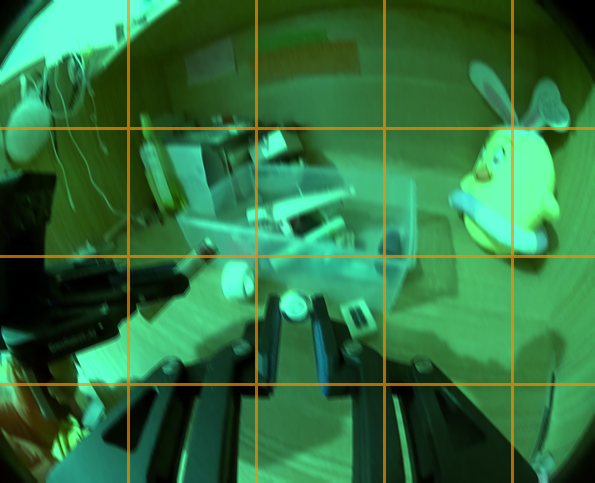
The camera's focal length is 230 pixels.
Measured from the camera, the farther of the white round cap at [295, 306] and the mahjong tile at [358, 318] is the mahjong tile.
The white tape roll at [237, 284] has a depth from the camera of two hundred twenty-three millimetres.
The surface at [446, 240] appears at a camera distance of two hundred seventy-two millimetres.
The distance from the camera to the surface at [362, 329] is one hundred eighty-four millimetres.
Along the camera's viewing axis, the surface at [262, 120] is four hundred six millimetres out.
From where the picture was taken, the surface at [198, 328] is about two hundred nineteen millimetres away.
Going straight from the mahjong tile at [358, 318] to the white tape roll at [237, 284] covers one hundred twenty-one millimetres.
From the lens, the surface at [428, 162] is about three hundred twenty-three millimetres away.
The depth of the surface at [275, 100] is three hundred sixty-nine millimetres.
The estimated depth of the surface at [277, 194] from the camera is three hundred seventy-two millimetres.
